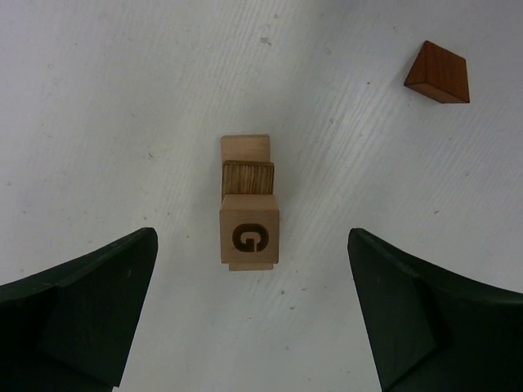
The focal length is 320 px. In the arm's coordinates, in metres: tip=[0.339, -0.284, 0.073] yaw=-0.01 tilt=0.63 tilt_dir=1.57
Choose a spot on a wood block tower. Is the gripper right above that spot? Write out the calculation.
Wood block tower: at (248, 203)
Going straight down, the gripper lands at: (250, 241)
Error right in the picture ≈ -0.001 m
Error up in the picture ≈ 0.017 m
Picture right, in the arm's axes = (cos(yaw), sin(yaw)) = (cos(-0.01), sin(-0.01)) = (1.000, -0.010)
Picture up, in the arm's axes = (-sin(yaw), cos(yaw)) = (0.010, 1.000)
Move = error right × picture right + error up × picture up = -0.001 × (1.000, -0.010) + 0.017 × (0.010, 1.000) = (-0.001, 0.017) m
Target = tip + move = (0.339, -0.284) + (-0.001, 0.017) = (0.338, -0.267) m
Distance to move = √((-0.001)² + 0.017²) = 0.017 m
Lined up (within 0.02 m)? 0.017 < 0.02, so yes
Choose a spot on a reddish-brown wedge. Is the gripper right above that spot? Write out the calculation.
Reddish-brown wedge: at (439, 73)
Going straight down, the gripper lands at: (250, 241)
Error right in the picture ≈ 0.112 m
Error up in the picture ≈ 0.089 m
Picture right, in the arm's axes = (cos(yaw), sin(yaw)) = (cos(-0.01), sin(-0.01)) = (1.000, -0.010)
Picture up, in the arm's axes = (-sin(yaw), cos(yaw)) = (0.010, 1.000)
Move = error right × picture right + error up × picture up = 0.112 × (1.000, -0.010) + 0.089 × (0.010, 1.000) = (0.113, 0.088) m
Target = tip + move = (0.339, -0.284) + (0.113, 0.088) = (0.452, -0.196) m
Distance to move = √(0.113² + 0.088²) = 0.143 m
Lined up (within 0.02 m)? 0.143 ≥ 0.02, so no
